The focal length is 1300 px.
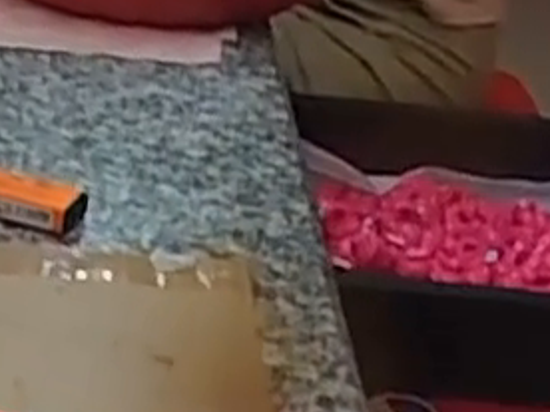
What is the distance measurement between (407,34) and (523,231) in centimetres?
23.2

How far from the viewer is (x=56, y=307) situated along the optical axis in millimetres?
449

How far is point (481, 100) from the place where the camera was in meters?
1.226

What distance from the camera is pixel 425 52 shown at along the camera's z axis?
3.790 feet

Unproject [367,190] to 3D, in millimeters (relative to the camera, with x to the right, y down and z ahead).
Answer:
(74, -13, 1049)

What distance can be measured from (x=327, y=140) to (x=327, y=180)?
0.104 ft

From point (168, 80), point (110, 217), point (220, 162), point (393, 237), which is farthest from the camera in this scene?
point (393, 237)

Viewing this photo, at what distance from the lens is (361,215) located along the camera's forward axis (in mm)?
982

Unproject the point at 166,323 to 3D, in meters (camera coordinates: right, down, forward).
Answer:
(-0.037, 0.040, 0.447)

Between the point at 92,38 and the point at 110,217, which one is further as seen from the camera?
the point at 92,38

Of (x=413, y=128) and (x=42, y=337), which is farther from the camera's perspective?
(x=413, y=128)

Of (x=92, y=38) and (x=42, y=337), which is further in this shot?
(x=92, y=38)

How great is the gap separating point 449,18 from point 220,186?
2.022 feet

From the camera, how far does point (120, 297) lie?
460 mm

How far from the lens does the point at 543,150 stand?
41.33 inches

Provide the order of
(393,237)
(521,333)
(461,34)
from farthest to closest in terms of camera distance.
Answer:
(461,34)
(393,237)
(521,333)

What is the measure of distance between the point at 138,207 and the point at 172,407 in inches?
5.82

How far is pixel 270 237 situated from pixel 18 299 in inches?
4.75

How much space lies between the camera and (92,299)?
45.6 centimetres

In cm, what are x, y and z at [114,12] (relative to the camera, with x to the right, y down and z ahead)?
(-9.0, -10.8, 72.0)

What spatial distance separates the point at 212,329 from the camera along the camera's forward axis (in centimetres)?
45.3

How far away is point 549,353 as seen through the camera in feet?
2.746

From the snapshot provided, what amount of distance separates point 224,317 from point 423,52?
73.1 centimetres
